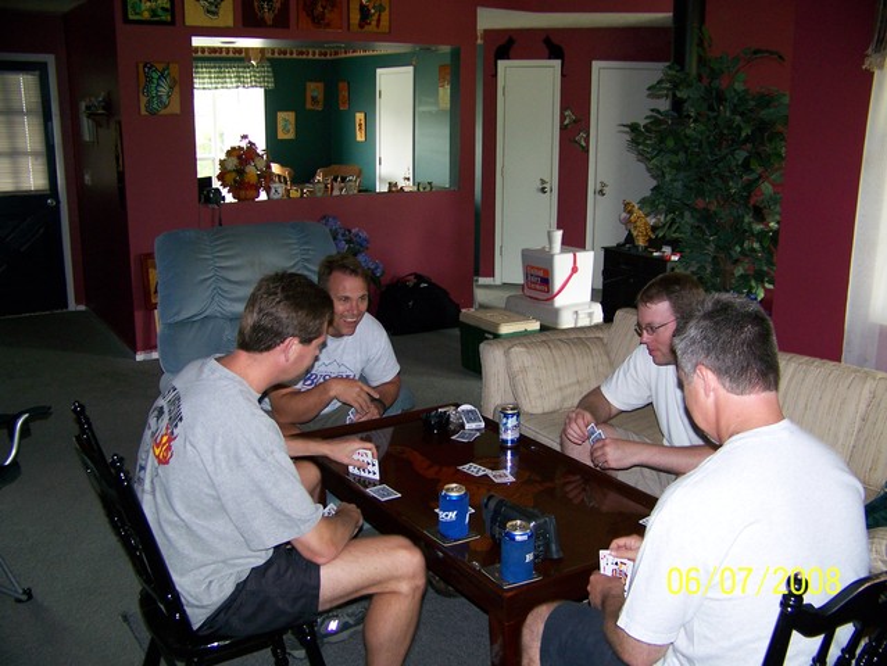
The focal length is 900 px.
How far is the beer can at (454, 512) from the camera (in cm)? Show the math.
Edges: (454, 483), (454, 541)
Actual span ≈ 15.1 cm
Apparent span = 541 - 483 = 58 px
Distance from the camera = focal length * actual span / apparent span = 900 * 15.1 / 58 = 234.3 cm
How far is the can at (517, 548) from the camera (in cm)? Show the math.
Edges: (517, 519), (517, 584)
Actual span ≈ 14.7 cm
Apparent span = 584 - 519 = 65 px
Distance from the camera = focal length * actual span / apparent span = 900 * 14.7 / 65 = 203.5 cm
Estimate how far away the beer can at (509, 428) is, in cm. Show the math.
Edges: (509, 404), (509, 447)
Actual span ≈ 14.1 cm
Apparent span = 447 - 404 = 43 px
Distance from the camera = focal length * actual span / apparent span = 900 * 14.1 / 43 = 295.1 cm
